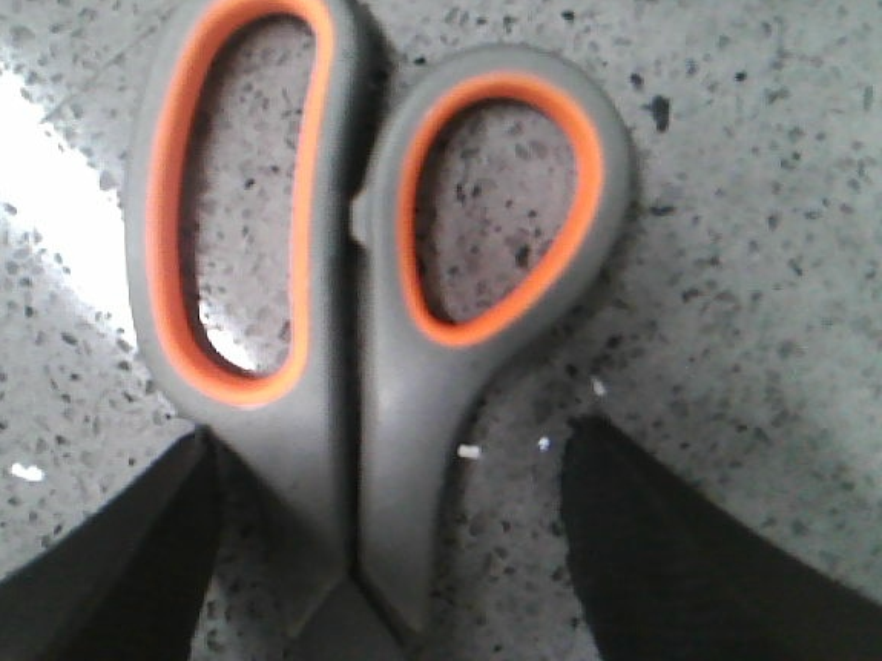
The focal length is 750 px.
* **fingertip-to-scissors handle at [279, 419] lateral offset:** 1.9 centimetres to the left
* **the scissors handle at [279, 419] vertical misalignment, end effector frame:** 1.0 centimetres up
